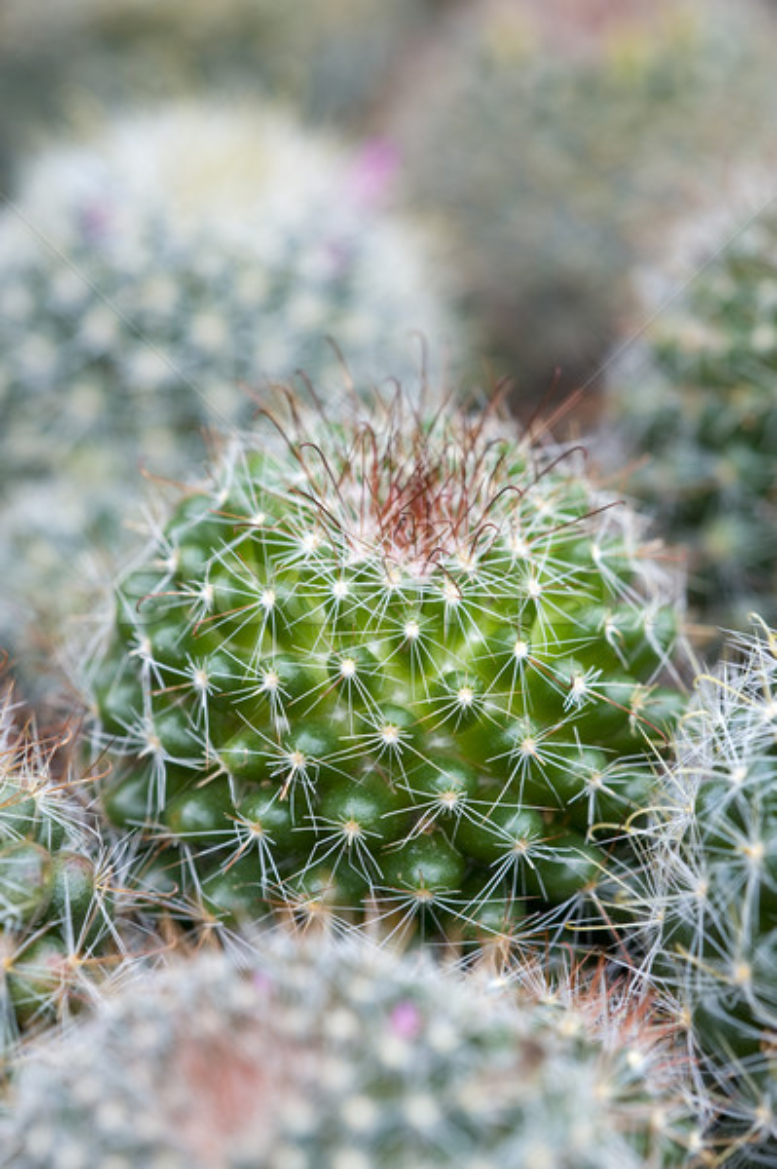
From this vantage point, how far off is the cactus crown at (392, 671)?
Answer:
The cactus crown at (392, 671) sits about 17.2 centimetres away.
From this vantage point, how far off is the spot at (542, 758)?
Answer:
The spot at (542, 758) sits about 17.0 centimetres away.
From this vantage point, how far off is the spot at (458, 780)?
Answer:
The spot at (458, 780) sits about 16.8 centimetres away.
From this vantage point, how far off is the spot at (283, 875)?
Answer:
The spot at (283, 875) sits about 17.4 centimetres away.
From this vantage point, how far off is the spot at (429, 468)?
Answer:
The spot at (429, 468) sits about 18.3 centimetres away.
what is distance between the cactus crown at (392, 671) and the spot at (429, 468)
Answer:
Approximately 2.4 centimetres.
